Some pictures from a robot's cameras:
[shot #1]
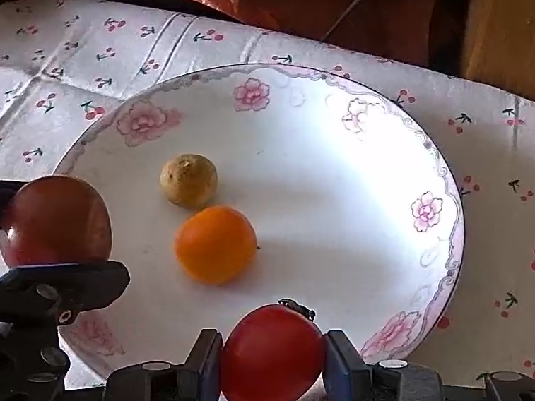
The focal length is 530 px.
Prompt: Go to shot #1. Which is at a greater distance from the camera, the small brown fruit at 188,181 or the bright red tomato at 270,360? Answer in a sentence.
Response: The small brown fruit sits farther back.

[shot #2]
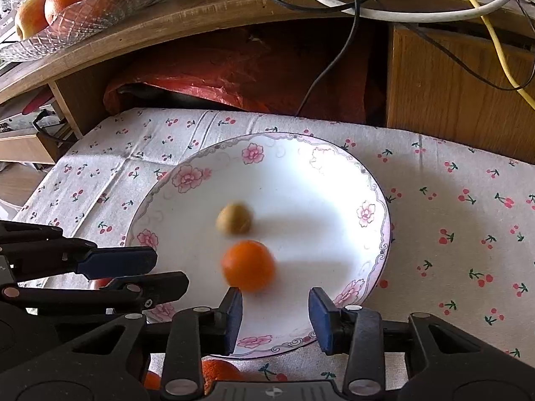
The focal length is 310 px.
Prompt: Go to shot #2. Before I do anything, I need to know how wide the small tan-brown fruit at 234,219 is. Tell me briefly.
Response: 1 in

